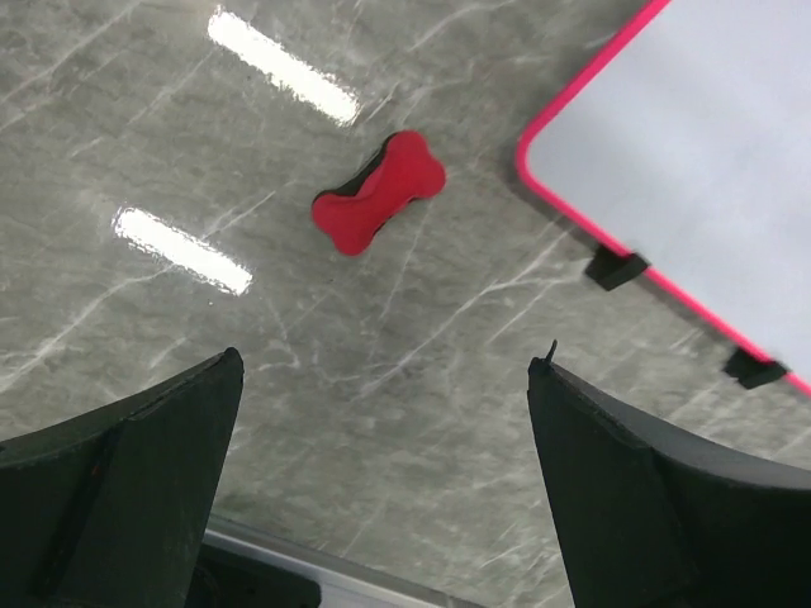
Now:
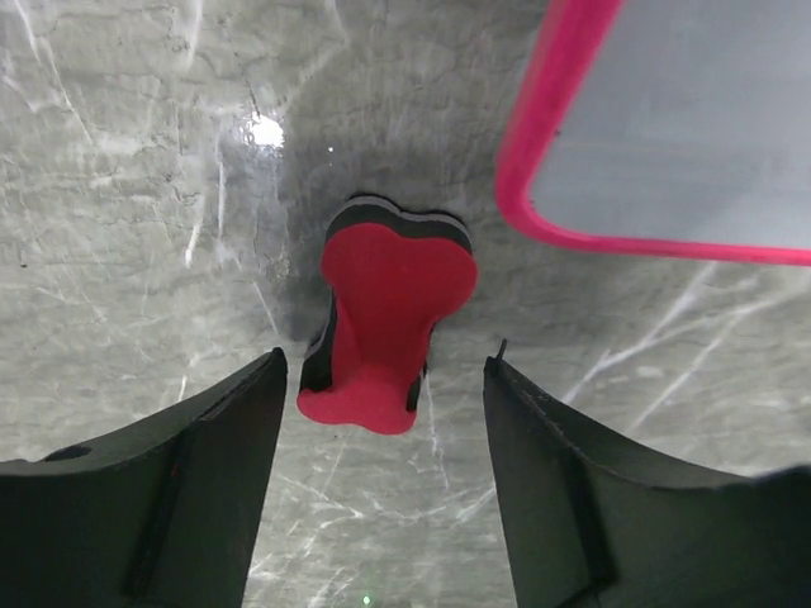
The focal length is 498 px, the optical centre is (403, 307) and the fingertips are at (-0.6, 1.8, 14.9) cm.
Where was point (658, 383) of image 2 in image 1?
[510, 312]
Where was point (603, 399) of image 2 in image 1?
[483, 313]
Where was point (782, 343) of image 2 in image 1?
[564, 309]
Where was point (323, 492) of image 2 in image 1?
[287, 330]
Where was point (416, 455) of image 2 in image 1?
[368, 317]
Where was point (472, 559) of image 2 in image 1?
[345, 445]
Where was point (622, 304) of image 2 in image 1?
[511, 253]
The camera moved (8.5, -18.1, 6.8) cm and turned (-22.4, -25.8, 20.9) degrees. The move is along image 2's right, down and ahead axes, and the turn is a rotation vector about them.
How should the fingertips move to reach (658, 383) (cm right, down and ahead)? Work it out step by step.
Same point in image 1: (510, 312)
Lens distortion: small
Without the rotation = (510, 312) rotated by (22.4, 25.8, -20.9) degrees = (766, -24)
Shift in y = -24 - 383 = -407 px
Pixels from centre = -24 - 307 = -331 px
Depth = (focal length * move down - pixels from centre * move ahead) / shift = (498 * (-18.1) - (-331) * 6.8) / (-407) = (-9013.8 - (-2250.8)) / (-407) = -6763 / (-407) = 16.6 cm
Right of the camera = (x - centre x) * depth / focal length = (658 - 403) * 16.6 / 498 = 8.5 cm
Down from the camera = (y - centre y) * depth / focal length = (383 - 307) * 16.6 / 498 = 2.5 cm
Offset = (right, down, depth) - fingertips = (8.5, 2.5, 16.6) - (-0.6, 1.8, 14.9) = (9.1, 0.7, 1.7) cm
Would closing now pinch that exact spot? no
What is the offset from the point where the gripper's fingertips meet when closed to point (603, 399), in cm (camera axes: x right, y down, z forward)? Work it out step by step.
Same point in image 1: (483, 313)
Lens distortion: small
Without the rotation = (483, 313) rotated by (22.4, 25.8, -20.9) degrees = (723, -2)
Shift in y = -2 - 399 = -401 px
Pixels from centre = -2 - 307 = -309 px
Depth = (focal length * move down - pixels from centre * move ahead) / shift = (498 * (-18.1) - (-309) * 6.8) / (-401) = (-9013.8 - (-2101.2)) / (-401) = -6912.6 / (-401) = 17.2 cm
Right of the camera = (x - centre x) * depth / focal length = (603 - 403) * 17.2 / 498 = 6.9 cm
Down from the camera = (y - centre y) * depth / focal length = (399 - 307) * 17.2 / 498 = 3.2 cm
Offset = (right, down, depth) - fingertips = (6.9, 3.2, 17.2) - (-0.6, 1.8, 14.9) = (7.5, 1.4, 2.3) cm
Would closing now pinch that exact spot? no
